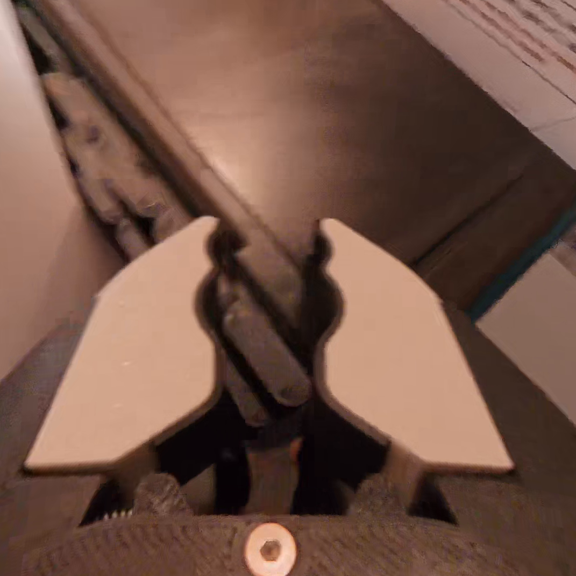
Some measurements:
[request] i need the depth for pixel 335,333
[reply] 8.7 cm.
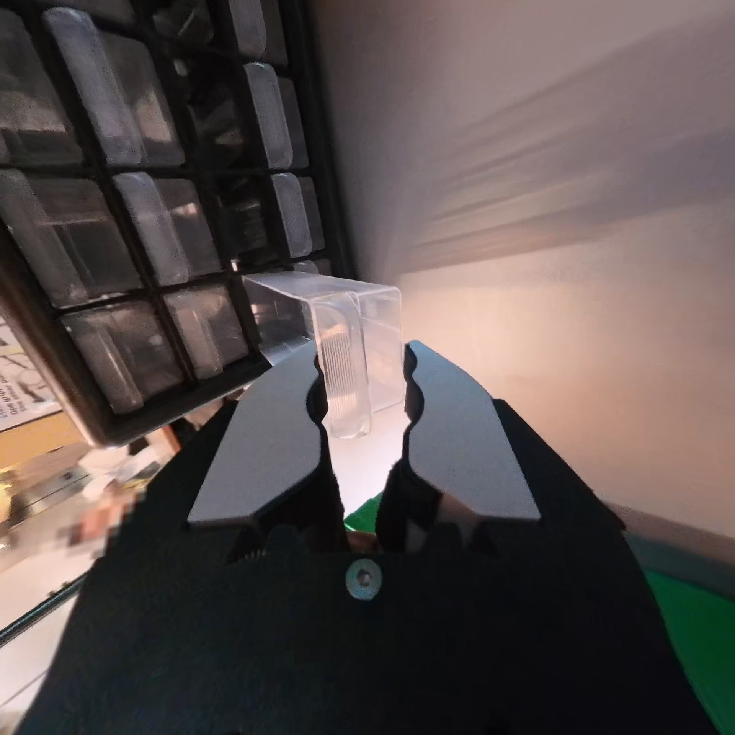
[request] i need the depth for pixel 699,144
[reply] 12.7 cm.
